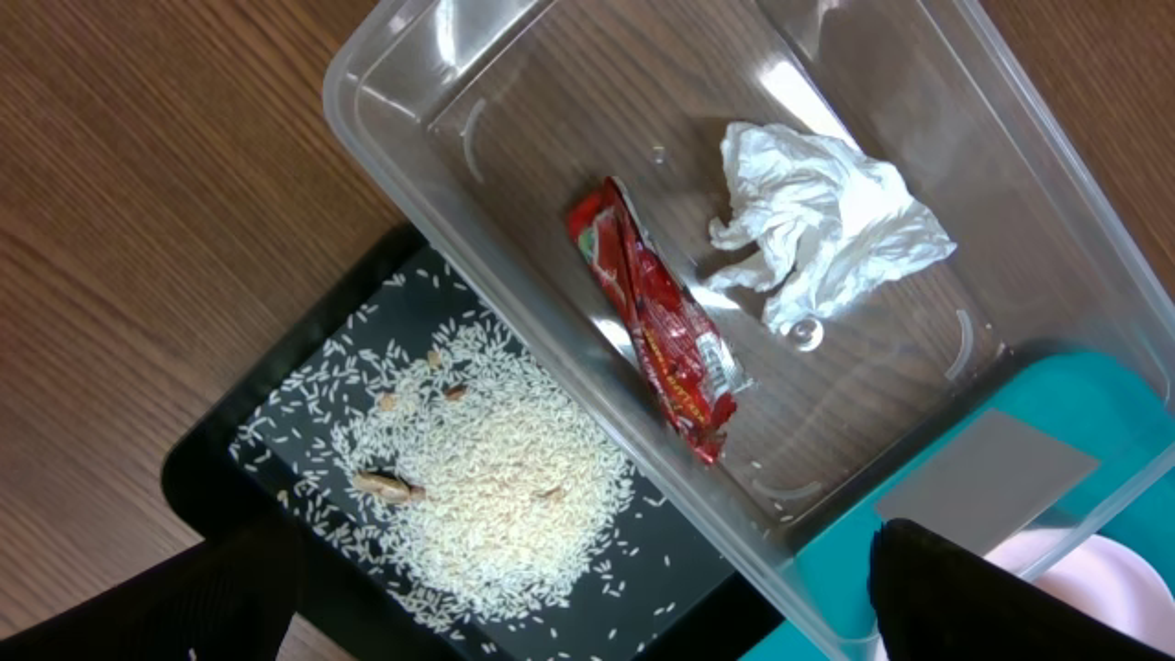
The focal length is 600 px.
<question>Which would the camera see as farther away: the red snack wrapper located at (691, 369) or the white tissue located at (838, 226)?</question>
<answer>red snack wrapper</answer>
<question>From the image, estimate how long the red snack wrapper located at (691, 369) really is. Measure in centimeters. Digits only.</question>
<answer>12.7</answer>
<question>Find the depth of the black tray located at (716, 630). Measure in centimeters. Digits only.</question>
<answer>32.9</answer>
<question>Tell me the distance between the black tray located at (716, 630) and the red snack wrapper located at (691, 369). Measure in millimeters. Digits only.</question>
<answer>156</answer>
